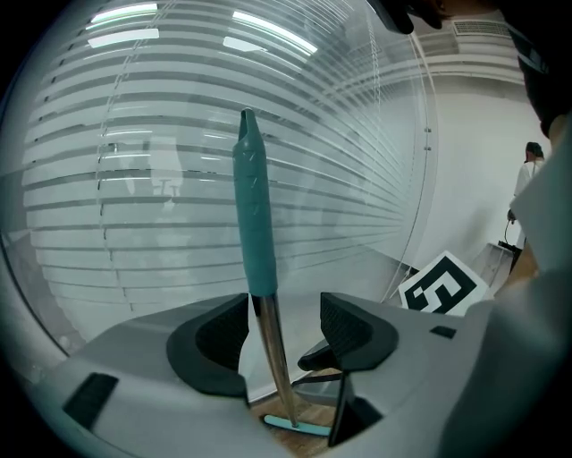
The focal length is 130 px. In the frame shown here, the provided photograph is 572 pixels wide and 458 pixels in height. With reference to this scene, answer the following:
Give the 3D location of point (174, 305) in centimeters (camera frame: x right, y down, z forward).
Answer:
(-13.0, 8.9, 11.6)

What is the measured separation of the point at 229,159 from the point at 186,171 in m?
0.039

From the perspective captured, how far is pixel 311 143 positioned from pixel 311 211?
86 millimetres

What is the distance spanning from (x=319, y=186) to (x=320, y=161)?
3.3 centimetres

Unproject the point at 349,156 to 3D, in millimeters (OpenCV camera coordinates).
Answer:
(96, -112, 186)

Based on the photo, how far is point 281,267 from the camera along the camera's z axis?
0.180m

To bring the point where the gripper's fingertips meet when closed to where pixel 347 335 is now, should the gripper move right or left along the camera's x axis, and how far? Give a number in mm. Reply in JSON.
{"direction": "right", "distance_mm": 25}

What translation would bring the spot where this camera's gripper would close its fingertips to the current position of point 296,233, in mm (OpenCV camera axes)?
(4, -46, 65)

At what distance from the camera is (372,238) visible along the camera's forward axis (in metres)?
0.307

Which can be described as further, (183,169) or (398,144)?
(398,144)

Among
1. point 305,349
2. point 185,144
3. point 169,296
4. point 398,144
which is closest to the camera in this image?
point 185,144

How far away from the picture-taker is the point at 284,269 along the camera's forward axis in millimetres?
184

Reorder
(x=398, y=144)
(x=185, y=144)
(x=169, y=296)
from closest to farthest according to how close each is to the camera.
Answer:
1. (x=185, y=144)
2. (x=169, y=296)
3. (x=398, y=144)

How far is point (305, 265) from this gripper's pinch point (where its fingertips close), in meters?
0.095

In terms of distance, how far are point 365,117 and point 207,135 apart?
25.8 cm

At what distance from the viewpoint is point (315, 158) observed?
0.156m

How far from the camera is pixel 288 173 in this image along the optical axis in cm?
14.4

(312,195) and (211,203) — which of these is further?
(312,195)

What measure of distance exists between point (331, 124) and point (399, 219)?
1.415ft

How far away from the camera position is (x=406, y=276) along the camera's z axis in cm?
122.2

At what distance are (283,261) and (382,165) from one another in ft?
0.948

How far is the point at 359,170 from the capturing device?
20.8cm

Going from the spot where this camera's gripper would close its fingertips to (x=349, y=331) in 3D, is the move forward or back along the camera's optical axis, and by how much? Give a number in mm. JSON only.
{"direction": "back", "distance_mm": 52}

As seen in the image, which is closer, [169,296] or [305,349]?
[169,296]

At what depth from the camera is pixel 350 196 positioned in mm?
213

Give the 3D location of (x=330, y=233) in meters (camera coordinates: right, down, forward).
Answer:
(0.069, 0.009, 0.212)

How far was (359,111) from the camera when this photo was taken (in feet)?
0.560
